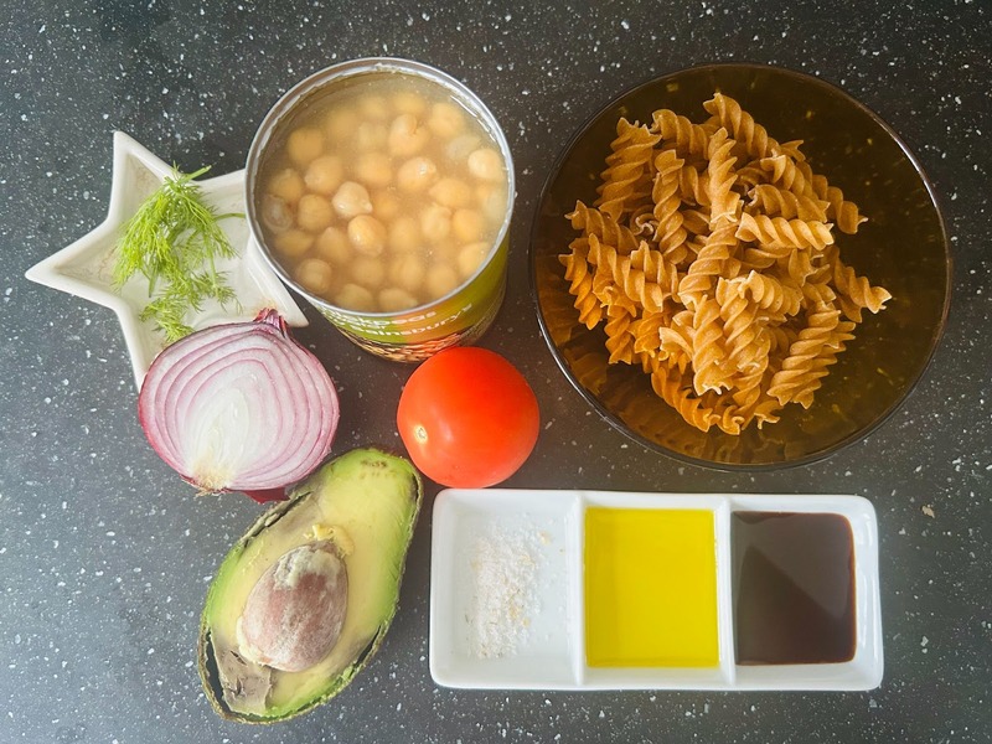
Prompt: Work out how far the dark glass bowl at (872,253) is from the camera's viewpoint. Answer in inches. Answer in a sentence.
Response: From the viewpoint of this photo, the dark glass bowl at (872,253) is 16 inches away.

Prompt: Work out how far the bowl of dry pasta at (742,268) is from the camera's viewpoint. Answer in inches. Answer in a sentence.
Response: From the viewpoint of this photo, the bowl of dry pasta at (742,268) is 15 inches away.

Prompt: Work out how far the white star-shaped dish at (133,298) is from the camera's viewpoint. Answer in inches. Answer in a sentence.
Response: From the viewpoint of this photo, the white star-shaped dish at (133,298) is 17 inches away.

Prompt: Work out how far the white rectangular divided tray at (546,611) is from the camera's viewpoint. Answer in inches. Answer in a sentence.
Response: From the viewpoint of this photo, the white rectangular divided tray at (546,611) is 17 inches away.

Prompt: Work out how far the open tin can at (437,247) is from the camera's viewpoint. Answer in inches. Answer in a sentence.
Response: From the viewpoint of this photo, the open tin can at (437,247) is 15 inches away.

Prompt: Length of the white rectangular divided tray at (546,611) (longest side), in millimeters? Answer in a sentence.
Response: The maximum extent of the white rectangular divided tray at (546,611) is roughly 172 millimeters.

